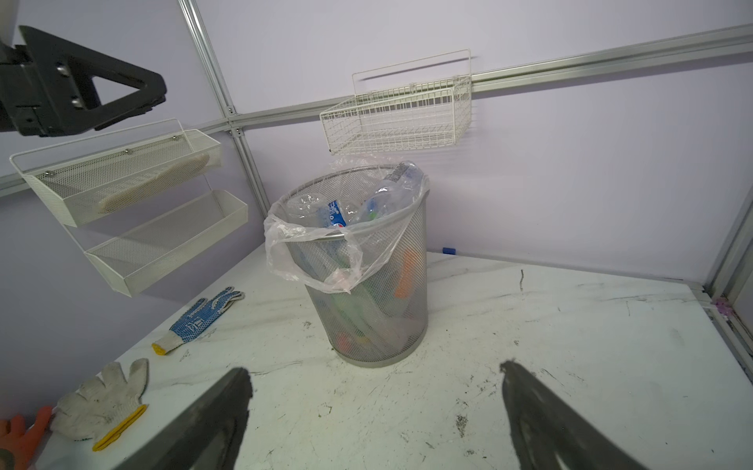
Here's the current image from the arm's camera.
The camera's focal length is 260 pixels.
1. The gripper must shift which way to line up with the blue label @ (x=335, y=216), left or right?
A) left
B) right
A
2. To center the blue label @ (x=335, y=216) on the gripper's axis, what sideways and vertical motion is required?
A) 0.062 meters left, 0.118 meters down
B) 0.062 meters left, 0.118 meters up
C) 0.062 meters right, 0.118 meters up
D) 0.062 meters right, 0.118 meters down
A
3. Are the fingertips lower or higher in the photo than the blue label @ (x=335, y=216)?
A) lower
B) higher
A
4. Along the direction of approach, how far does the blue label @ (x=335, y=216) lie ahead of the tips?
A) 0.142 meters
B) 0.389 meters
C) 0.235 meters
B
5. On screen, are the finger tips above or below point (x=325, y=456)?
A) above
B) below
A
